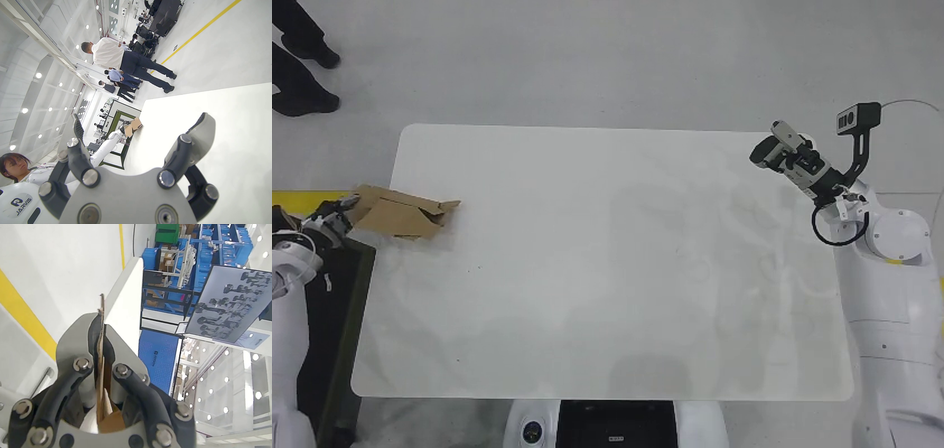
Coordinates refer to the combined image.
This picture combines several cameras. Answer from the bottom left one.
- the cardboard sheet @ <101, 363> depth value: 11 cm
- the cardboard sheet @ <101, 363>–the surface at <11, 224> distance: 81 cm
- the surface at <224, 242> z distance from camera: 377 cm
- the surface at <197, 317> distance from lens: 276 cm
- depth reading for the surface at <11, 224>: 54 cm
